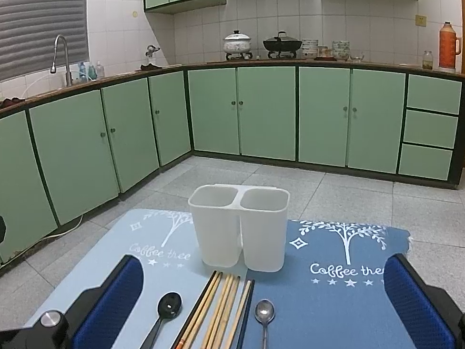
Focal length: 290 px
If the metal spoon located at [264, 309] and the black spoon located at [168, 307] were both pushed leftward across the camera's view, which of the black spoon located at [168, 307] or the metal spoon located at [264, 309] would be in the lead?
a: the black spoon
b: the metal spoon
a
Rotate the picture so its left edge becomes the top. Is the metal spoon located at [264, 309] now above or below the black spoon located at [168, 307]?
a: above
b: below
b
